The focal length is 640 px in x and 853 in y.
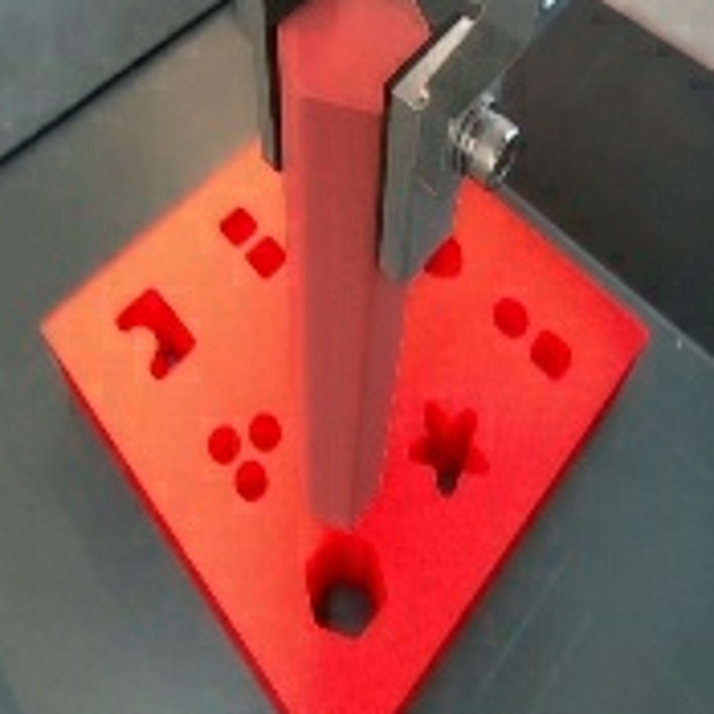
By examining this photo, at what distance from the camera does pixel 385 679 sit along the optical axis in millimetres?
263

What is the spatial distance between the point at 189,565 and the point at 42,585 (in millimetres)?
91

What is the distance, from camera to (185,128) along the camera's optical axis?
463 millimetres

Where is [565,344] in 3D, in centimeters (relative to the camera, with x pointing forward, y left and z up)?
(33.6, -10.7, 0.5)

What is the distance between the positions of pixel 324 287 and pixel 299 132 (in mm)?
35

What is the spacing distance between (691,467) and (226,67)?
38.4 cm

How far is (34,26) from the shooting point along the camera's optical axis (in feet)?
1.463

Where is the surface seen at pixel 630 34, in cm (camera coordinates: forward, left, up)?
(35.2, -15.0, 13.3)

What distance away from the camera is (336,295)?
0.497 ft

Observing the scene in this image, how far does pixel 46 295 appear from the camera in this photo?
1.293 ft

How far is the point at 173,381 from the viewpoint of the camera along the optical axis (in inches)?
12.41

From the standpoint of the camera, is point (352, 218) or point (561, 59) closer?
point (352, 218)

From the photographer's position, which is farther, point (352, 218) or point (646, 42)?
point (646, 42)

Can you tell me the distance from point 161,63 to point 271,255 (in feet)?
0.705

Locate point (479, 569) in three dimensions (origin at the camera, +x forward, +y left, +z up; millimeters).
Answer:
(284, -53, -69)

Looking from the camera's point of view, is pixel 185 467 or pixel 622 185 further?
pixel 622 185

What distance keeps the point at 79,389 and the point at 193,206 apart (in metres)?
0.101

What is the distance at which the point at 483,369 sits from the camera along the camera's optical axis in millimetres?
326

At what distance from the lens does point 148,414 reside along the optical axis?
30.7 centimetres

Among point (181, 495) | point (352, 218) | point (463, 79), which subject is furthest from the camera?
point (181, 495)

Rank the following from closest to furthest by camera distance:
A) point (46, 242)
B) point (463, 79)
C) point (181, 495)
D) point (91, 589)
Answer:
point (463, 79) < point (181, 495) < point (91, 589) < point (46, 242)

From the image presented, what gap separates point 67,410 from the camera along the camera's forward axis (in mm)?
361

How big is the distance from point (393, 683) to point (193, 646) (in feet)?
0.349
